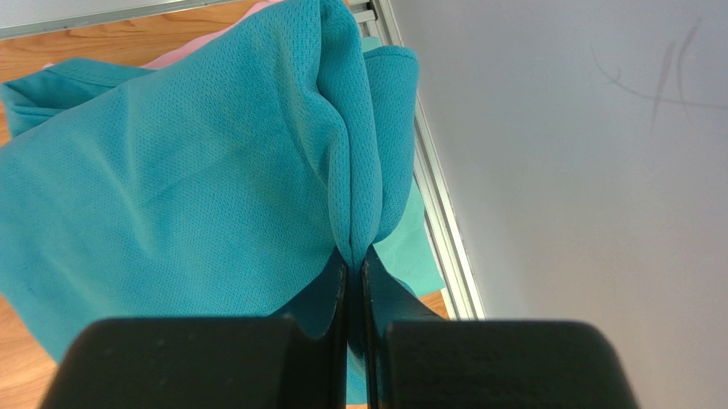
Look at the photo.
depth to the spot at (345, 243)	12.0 centimeters
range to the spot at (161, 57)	28.7 centimeters
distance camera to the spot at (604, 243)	26.4 centimeters
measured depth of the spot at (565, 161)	27.1 centimeters
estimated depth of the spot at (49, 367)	26.7 centimeters
